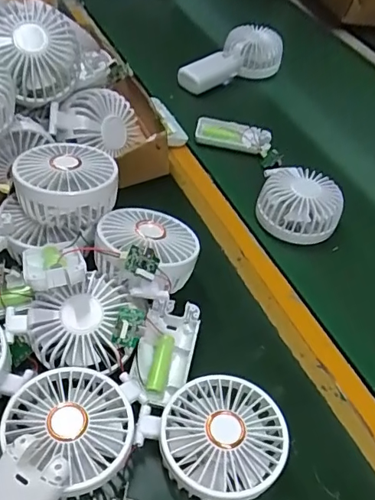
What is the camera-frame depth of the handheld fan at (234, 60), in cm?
68.9
